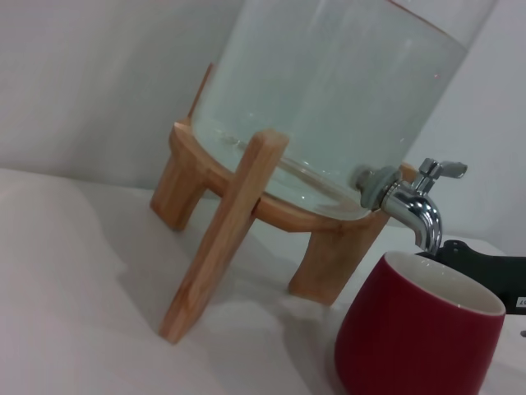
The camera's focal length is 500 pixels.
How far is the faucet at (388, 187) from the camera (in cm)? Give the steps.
Actual size ≈ 5.0 cm
Opposite edges: (355, 176), (435, 204)
Size in the image = √((435 − 355)² + (204 − 176)²) = 85 px
Distance = focal length × actual size ÷ size in the image = 500 × 5.0 ÷ 85 = 29.4 cm
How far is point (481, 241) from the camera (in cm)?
83.6
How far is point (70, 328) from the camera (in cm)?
26.4
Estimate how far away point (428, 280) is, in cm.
30.1
